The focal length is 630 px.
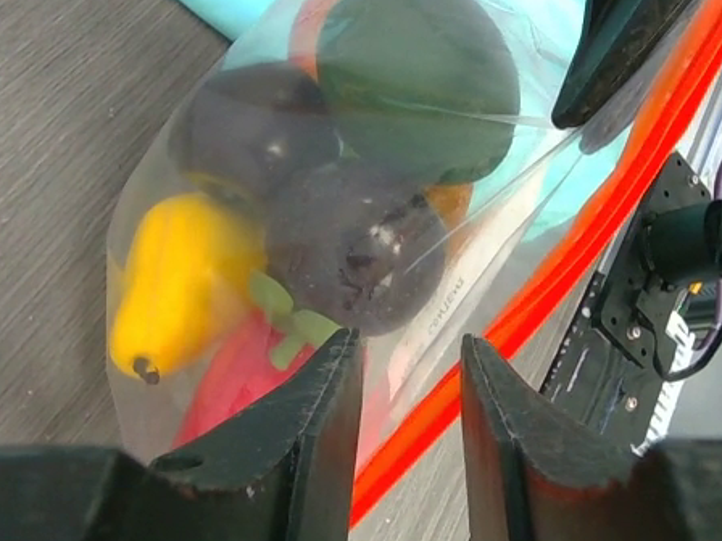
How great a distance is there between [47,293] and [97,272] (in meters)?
0.023

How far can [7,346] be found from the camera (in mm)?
290

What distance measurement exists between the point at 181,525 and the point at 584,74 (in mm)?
137

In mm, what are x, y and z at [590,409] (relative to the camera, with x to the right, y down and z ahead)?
(170, 103, 453)

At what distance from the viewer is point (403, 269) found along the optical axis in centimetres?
19.3

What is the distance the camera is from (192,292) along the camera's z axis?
23.9 cm

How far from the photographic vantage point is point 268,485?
0.200 ft

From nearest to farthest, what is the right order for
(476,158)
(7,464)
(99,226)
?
1. (7,464)
2. (476,158)
3. (99,226)

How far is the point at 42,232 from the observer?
0.304 metres

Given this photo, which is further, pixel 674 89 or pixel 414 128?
pixel 414 128

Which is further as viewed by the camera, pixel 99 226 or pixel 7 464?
pixel 99 226

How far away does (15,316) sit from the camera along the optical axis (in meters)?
0.293

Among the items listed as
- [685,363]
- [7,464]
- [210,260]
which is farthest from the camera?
[685,363]

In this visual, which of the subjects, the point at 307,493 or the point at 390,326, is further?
the point at 390,326

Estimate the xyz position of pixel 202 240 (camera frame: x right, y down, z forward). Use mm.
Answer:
(-59, -11, 242)

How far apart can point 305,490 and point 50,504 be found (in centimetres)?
4.1

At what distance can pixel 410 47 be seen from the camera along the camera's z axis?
217mm

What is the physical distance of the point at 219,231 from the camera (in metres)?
0.240

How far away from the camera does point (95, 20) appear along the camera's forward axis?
1.084 feet

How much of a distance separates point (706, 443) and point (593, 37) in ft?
0.476

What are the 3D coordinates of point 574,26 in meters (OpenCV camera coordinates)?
(0.172, -0.197, 0.494)

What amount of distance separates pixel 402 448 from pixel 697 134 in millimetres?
553

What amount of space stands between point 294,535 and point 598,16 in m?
0.147
